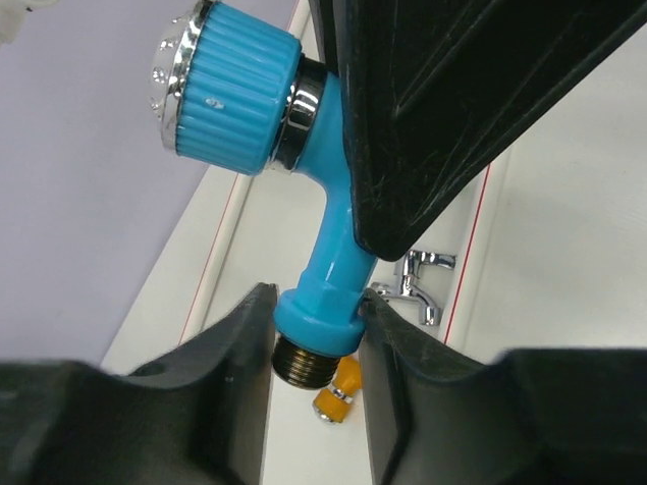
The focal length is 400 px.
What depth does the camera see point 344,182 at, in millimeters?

107mm

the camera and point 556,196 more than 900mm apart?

No

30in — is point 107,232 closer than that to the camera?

Yes

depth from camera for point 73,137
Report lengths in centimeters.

56.9cm

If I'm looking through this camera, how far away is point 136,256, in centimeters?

71.0cm

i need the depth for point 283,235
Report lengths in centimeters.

57.1cm

